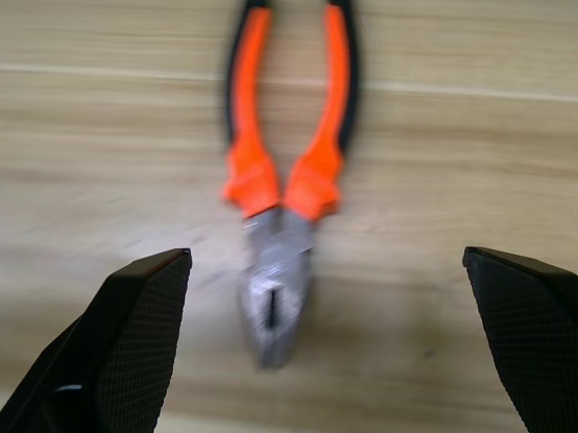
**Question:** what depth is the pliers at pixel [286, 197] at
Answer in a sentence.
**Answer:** It's about 6.0 inches away.

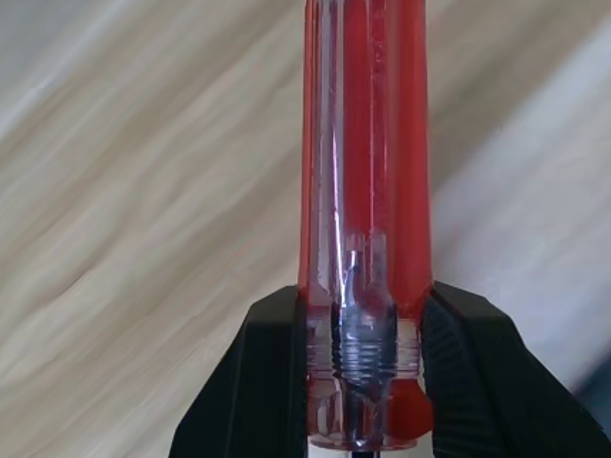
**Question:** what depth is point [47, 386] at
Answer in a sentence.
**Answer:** It's about 6.9 inches away.

